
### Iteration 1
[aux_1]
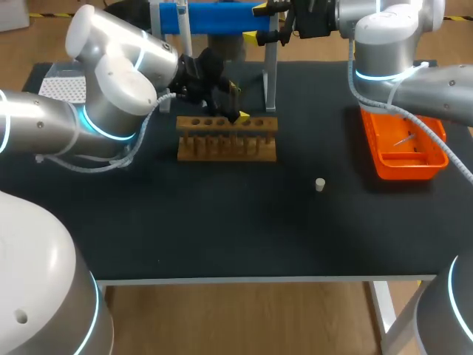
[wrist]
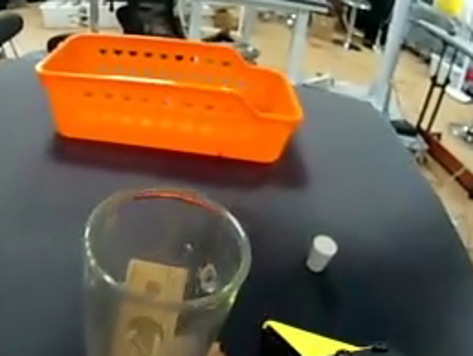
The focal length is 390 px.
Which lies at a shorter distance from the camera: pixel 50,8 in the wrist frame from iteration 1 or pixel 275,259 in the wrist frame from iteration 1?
Pixel 275,259 in the wrist frame from iteration 1.


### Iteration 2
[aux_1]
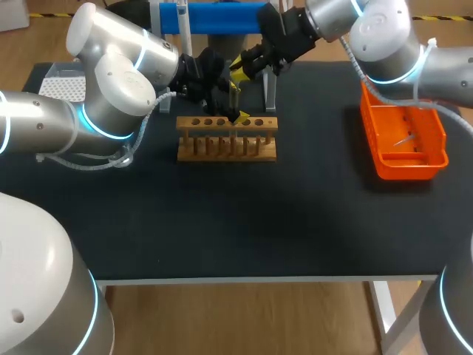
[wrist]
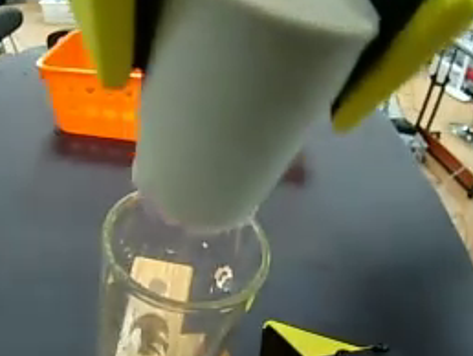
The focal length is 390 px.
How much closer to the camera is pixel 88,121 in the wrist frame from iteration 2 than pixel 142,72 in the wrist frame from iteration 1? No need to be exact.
4 in.

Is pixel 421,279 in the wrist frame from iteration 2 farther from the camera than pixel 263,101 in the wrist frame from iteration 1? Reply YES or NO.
NO.

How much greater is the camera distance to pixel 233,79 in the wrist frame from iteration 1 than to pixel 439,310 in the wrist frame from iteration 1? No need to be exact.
8 in.

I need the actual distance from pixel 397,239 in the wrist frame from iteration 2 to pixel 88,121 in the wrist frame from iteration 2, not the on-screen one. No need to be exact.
14 in.

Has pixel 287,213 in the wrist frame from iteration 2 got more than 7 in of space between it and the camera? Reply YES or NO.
YES.

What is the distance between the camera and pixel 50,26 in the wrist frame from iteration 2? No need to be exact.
121 in.

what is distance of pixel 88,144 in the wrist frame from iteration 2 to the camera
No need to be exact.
16 in.

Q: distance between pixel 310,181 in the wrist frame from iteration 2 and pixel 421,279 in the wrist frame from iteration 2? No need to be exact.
7 in.

